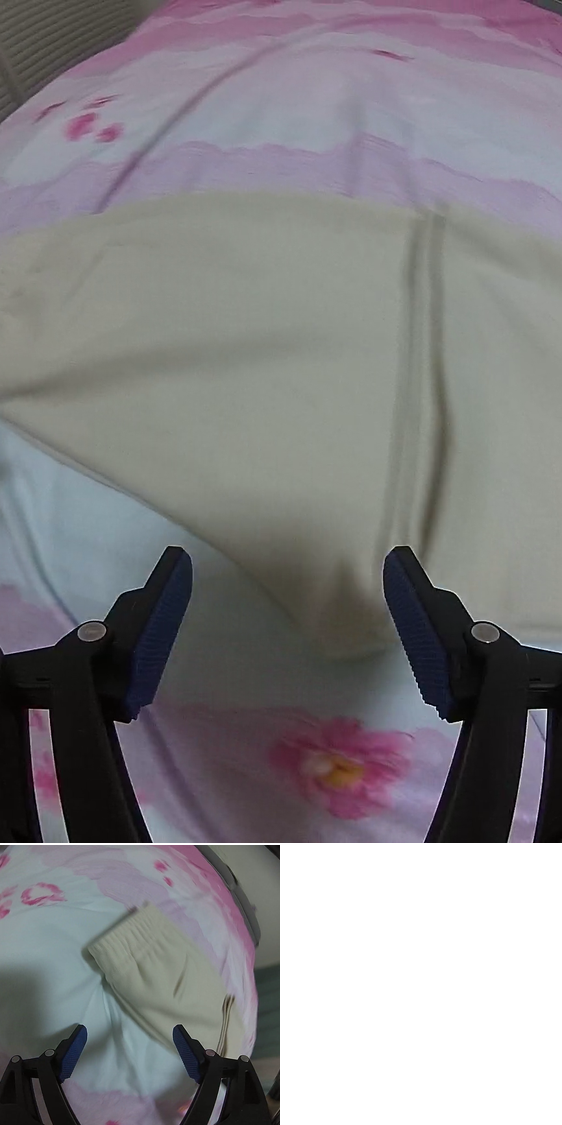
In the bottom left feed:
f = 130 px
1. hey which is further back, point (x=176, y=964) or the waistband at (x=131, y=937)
Point (x=176, y=964)
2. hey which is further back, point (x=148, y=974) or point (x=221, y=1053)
Point (x=221, y=1053)
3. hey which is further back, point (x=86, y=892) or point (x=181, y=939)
Point (x=181, y=939)
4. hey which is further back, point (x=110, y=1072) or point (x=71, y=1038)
Point (x=110, y=1072)
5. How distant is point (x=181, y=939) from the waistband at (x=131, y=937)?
About 12 centimeters
